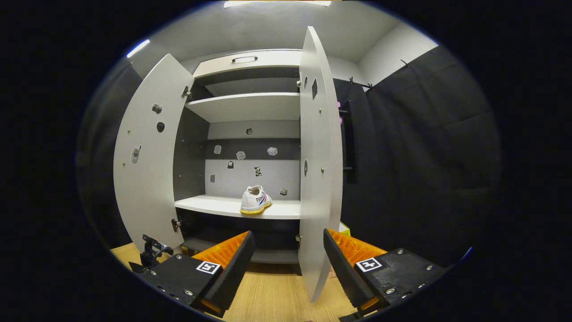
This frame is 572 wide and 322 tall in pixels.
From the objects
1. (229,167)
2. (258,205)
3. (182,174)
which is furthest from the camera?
(229,167)

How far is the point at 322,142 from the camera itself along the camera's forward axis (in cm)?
19.5

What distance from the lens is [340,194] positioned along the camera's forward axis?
0.515 ft

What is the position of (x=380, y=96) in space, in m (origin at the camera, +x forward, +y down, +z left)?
(0.831, -0.616, -0.750)

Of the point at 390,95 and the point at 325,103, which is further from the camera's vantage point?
the point at 390,95

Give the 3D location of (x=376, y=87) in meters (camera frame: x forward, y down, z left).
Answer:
(0.860, -0.739, -0.758)

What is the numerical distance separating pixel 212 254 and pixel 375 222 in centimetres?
106.6

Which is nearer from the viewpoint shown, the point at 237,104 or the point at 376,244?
the point at 237,104

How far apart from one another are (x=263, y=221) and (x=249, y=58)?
87.1 cm

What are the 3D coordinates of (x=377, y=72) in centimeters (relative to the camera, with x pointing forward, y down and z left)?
(122.2, -141.3, -123.4)

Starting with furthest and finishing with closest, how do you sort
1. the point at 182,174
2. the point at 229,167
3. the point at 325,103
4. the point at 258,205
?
the point at 229,167, the point at 182,174, the point at 258,205, the point at 325,103

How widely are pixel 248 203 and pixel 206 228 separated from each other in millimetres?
430

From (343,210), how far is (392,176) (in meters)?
0.418

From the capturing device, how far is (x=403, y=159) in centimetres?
67.0

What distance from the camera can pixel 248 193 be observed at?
1.241 feet

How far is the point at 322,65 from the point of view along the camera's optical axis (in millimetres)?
173

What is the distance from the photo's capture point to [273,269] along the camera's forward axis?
0.453 meters

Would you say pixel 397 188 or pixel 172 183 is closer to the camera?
pixel 172 183

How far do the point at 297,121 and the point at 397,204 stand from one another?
846 millimetres

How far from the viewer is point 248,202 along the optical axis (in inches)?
14.74

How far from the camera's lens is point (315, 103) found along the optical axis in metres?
0.225

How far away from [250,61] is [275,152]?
0.502 metres

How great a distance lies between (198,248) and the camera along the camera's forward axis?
375 millimetres
